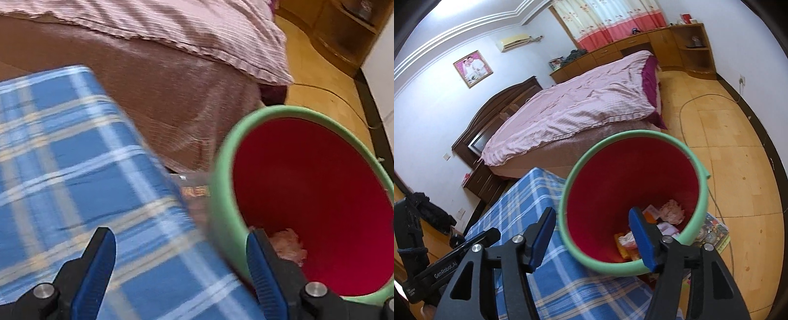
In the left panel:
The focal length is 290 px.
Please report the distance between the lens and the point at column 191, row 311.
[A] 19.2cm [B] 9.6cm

A

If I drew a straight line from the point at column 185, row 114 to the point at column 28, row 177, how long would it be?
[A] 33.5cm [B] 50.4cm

B

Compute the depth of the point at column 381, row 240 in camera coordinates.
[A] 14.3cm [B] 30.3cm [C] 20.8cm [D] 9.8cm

B

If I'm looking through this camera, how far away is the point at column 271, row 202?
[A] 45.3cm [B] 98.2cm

A

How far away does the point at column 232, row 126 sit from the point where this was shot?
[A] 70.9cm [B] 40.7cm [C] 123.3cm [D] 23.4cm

A

